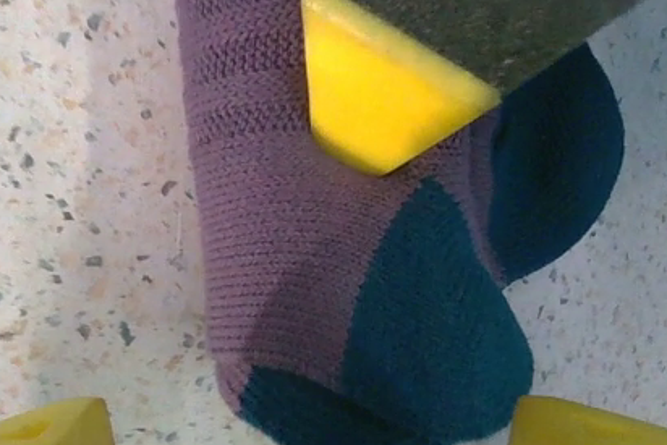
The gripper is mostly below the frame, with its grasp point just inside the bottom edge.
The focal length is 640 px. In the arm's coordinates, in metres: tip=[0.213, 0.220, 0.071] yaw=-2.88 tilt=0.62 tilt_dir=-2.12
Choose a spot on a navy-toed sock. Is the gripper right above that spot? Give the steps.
Navy-toed sock: at (316, 238)
Where the gripper would land: (270, 397)
Gap right in the picture ≈ 0.010 m
Gap up in the picture ≈ 0.025 m
Picture right, in the arm's axes = (cos(yaw), sin(yaw)) = (cos(-2.88), sin(-2.88)) = (-0.966, -0.259)
Picture up, in the arm's axes = (-sin(yaw), cos(yaw)) = (0.259, -0.966)
Move = gap right × picture right + gap up × picture up = 0.010 × (-0.966, -0.259) + 0.025 × (0.259, -0.966) = (-0.003, -0.027) m
New position = tip + move = (0.213, 0.220) + (-0.003, -0.027) = (0.210, 0.193) m
Length of the move = √((-0.003)² + (-0.027)²) = 0.027 m
Lined up (within 0.02 m)? 0.027 ≥ 0.02, so no
